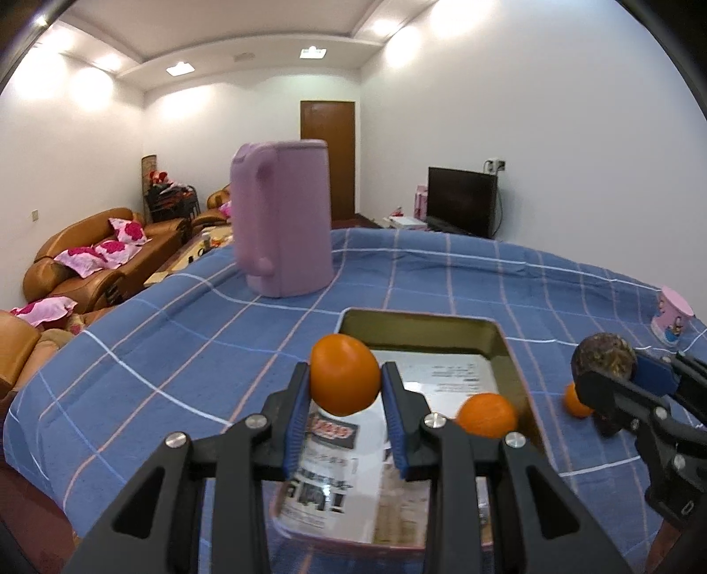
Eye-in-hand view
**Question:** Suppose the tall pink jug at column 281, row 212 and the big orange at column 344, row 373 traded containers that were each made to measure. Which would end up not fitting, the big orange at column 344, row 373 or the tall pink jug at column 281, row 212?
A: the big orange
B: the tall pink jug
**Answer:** B

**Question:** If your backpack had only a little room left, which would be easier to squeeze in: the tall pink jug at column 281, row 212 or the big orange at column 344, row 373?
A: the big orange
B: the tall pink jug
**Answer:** A

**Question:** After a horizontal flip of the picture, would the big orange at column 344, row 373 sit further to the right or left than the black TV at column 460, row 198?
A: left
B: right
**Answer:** B

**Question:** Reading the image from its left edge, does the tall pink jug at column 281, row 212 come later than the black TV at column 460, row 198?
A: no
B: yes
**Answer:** A

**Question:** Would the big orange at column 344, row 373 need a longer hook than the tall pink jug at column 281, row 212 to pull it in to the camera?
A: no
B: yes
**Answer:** A

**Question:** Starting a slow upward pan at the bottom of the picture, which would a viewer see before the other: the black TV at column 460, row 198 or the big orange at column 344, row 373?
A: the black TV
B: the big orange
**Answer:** B

